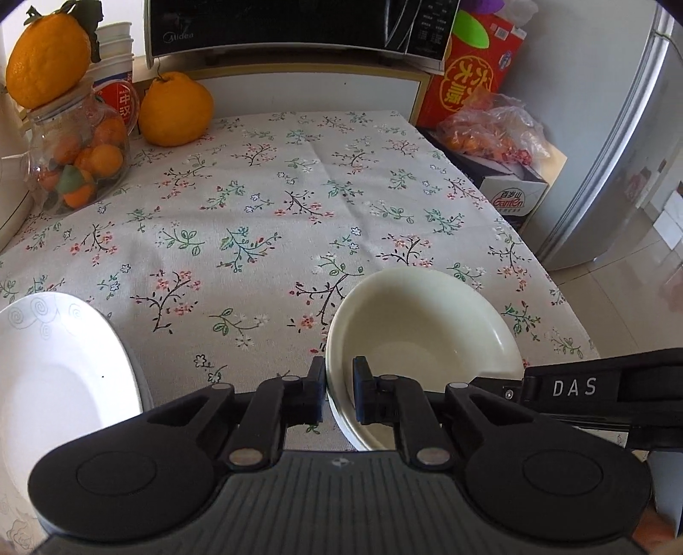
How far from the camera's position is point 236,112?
0.413m

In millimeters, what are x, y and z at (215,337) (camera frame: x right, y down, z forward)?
(-81, 31, 197)

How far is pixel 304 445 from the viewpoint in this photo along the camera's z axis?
6.45 inches

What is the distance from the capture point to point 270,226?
264 millimetres

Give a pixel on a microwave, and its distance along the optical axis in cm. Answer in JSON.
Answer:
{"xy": [290, 25], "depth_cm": 30.7}

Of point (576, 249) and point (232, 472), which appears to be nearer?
point (232, 472)

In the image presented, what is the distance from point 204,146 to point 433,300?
332 millimetres

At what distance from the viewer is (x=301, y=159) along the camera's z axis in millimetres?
345

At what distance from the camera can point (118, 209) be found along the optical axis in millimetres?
248

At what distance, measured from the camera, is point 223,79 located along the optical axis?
14.49 inches

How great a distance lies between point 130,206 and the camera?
0.254 metres

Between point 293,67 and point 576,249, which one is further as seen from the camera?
point 576,249

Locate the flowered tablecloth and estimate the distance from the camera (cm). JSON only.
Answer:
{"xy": [265, 222], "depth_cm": 26.6}

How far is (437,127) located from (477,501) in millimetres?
767

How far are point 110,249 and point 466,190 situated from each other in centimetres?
38.9

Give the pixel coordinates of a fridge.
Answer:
[618,149]

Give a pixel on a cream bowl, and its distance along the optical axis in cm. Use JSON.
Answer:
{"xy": [422, 333], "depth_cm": 18.0}

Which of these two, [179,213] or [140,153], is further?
[140,153]

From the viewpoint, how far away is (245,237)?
0.826 feet

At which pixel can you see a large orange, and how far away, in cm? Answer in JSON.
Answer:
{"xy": [175, 109], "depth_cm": 29.0}

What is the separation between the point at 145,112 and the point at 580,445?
1.473 ft

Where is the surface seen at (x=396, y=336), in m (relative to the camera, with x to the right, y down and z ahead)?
(0.033, 0.026, 0.177)
